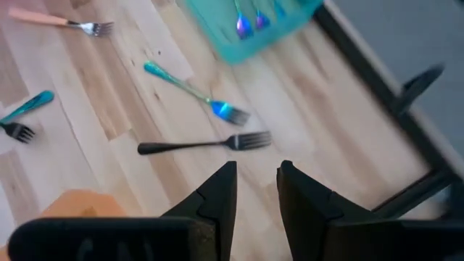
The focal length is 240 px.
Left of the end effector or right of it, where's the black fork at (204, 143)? In this image, the black fork at (204, 143) sits on the gripper's left.
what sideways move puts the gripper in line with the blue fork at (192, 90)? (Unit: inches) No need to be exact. To line the gripper up with the blue fork at (192, 90), it needs to move 3in to the left.
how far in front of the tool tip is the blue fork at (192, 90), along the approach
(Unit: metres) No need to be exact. The forward distance from the fingertips along the approach axis to the blue fork at (192, 90) is 0.30m.
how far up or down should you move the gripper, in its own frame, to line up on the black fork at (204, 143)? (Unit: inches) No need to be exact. The TCP, moving up or down in the gripper's frame to center on the black fork at (204, 143), needs to go 4in down.
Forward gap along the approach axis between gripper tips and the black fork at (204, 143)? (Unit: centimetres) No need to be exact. Ignoring sideways offset, the black fork at (204, 143) is ahead of the fingertips along the gripper's pointing direction by 25cm.
